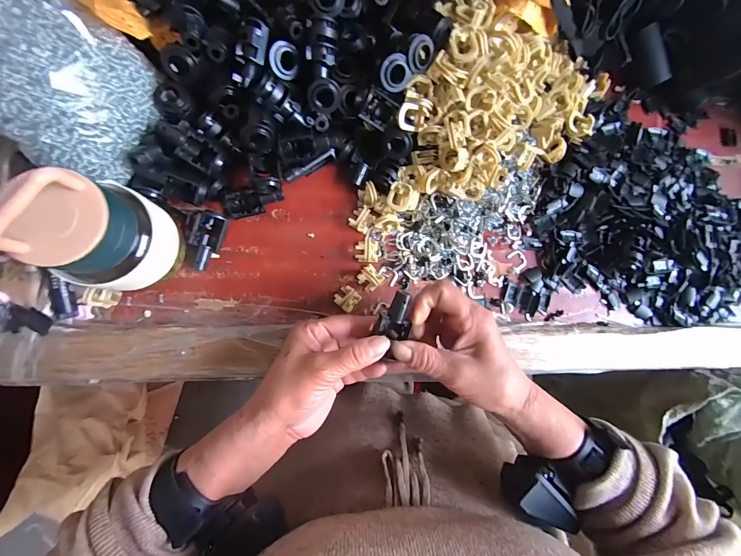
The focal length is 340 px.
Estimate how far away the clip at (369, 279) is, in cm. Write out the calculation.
Opposite edges: (361, 267), (379, 286)
Real size: about 2.5 cm
Apparent size = sqrt((379 - 361)^2 + (286 - 267)^2) = 26 px
Distance = focal length * real size / apparent size = 340 * 2.5 / 26 = 32.7 cm
